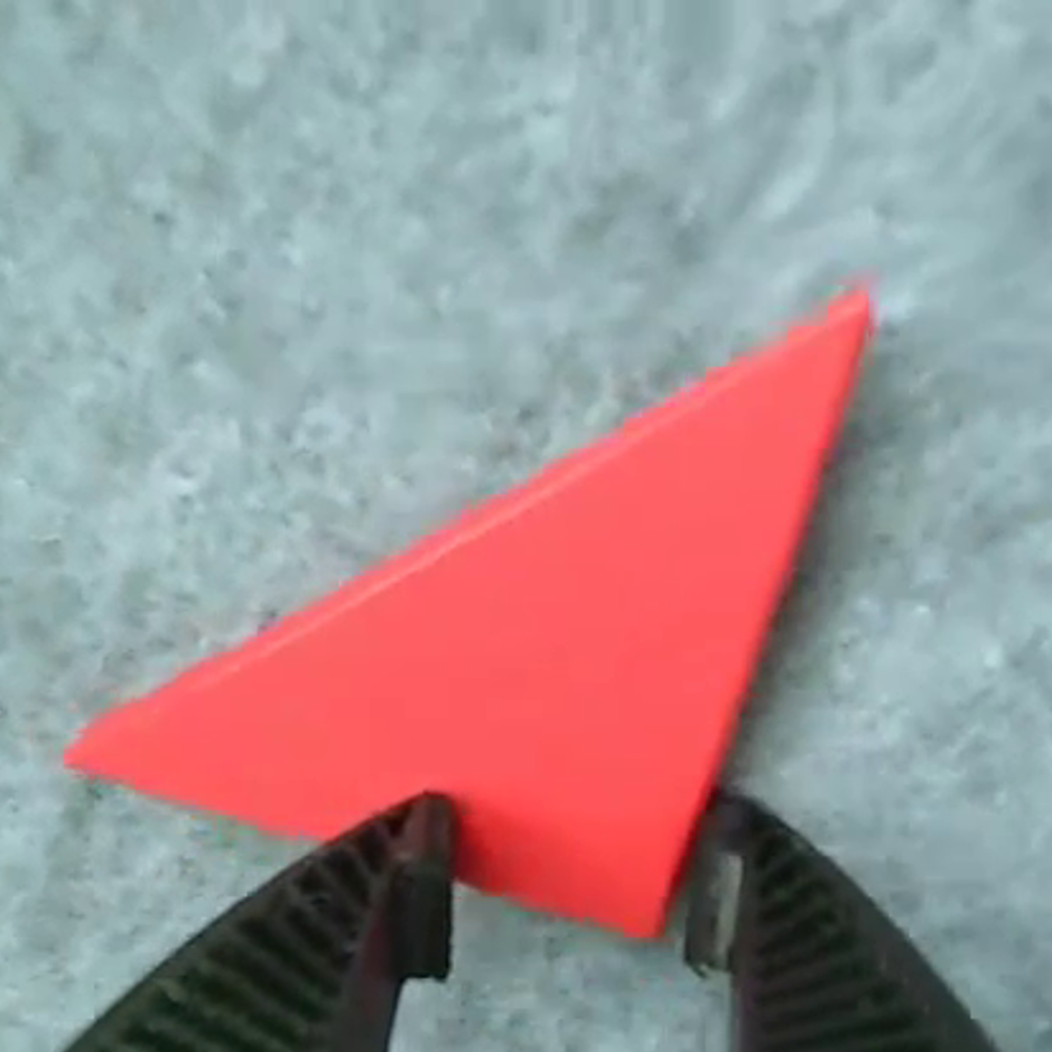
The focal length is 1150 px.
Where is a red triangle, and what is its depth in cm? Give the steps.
Position in the image: (543, 663)
Endpoints: (461, 517), (671, 890)
Size in the image = √((671 − 461)² + (890 − 517)²) = 428 px
True size ≈ 4.3 cm
Distance = focal length × true size ÷ size in the image = 1150 × 4.3 ÷ 428 = 11.6 cm
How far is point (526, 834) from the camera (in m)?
0.117
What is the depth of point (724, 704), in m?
0.109
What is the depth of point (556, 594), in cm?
10.8
